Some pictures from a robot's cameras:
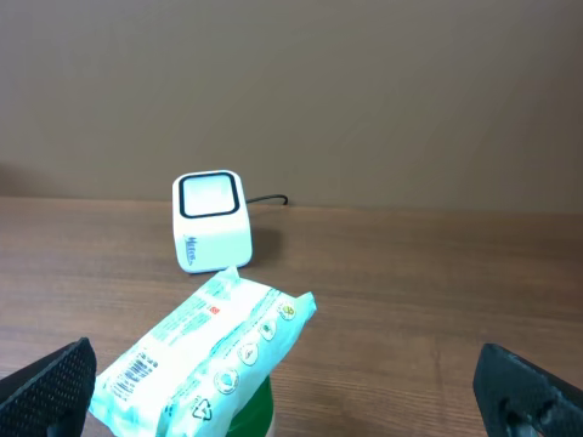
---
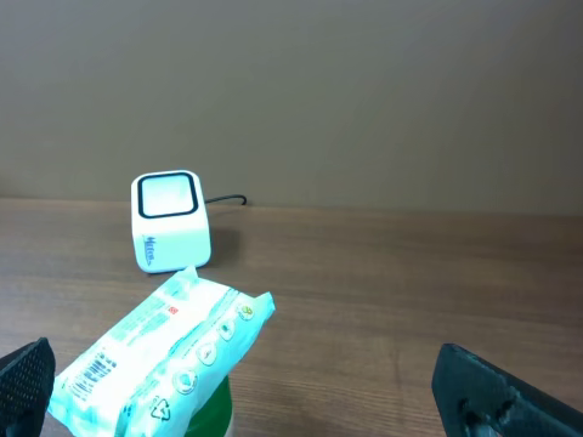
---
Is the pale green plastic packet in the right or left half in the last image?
left

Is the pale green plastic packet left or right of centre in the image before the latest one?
left

